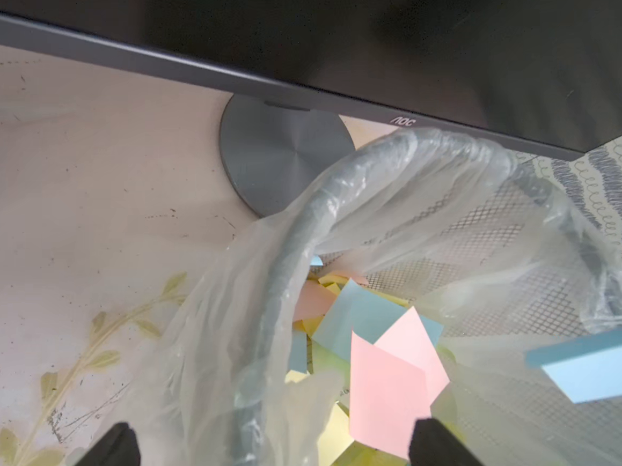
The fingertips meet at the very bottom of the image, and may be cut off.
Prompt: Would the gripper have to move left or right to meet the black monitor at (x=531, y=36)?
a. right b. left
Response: a

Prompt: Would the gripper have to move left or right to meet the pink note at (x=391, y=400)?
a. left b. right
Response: b

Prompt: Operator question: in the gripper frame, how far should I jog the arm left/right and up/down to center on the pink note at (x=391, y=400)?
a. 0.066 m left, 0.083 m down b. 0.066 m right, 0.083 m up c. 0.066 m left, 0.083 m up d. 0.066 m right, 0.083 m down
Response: d

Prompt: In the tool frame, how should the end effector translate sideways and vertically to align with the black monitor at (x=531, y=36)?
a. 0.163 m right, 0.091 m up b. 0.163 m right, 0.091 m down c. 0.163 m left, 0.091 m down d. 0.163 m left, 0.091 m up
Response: a

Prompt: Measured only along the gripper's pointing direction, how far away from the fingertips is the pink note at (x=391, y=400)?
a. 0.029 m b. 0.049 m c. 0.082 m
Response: c

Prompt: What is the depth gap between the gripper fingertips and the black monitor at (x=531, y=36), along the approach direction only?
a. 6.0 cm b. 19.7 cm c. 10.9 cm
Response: b

